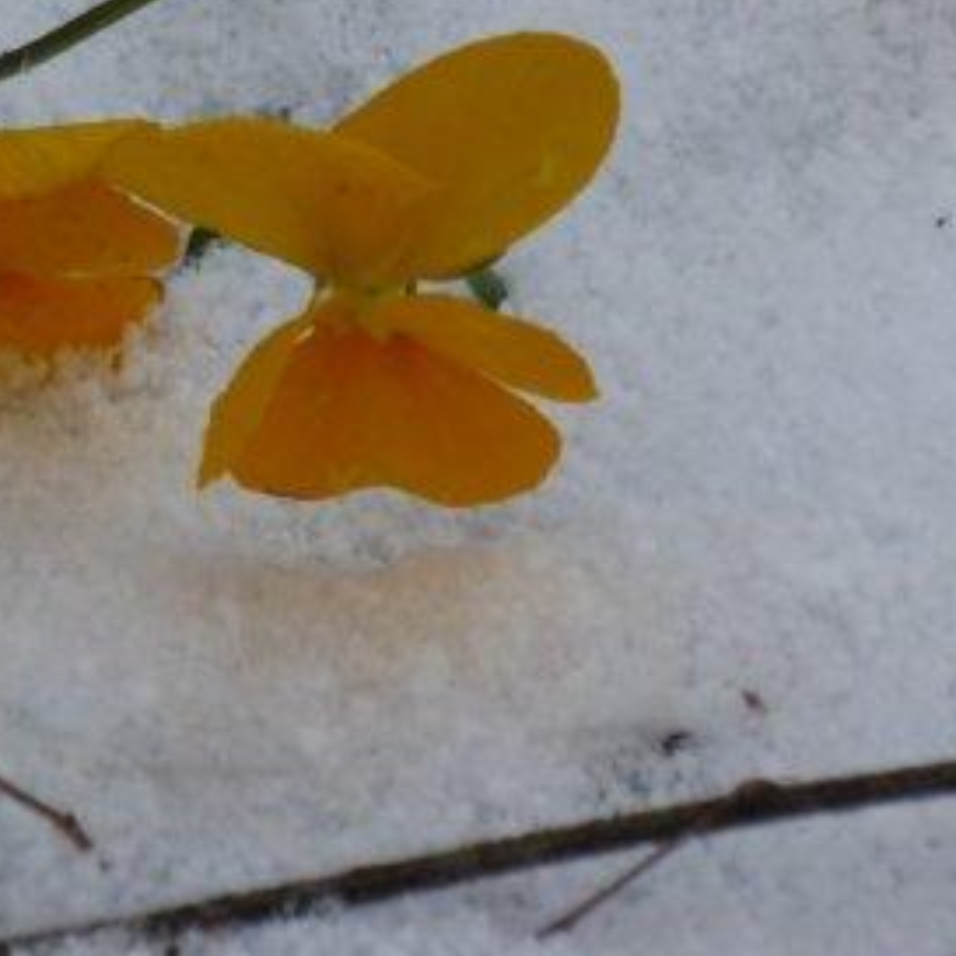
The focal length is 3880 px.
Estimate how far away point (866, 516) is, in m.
0.349
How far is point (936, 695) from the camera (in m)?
0.332
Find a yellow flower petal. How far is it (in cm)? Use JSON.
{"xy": [393, 425], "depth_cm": 32.4}
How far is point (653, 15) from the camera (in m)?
0.400
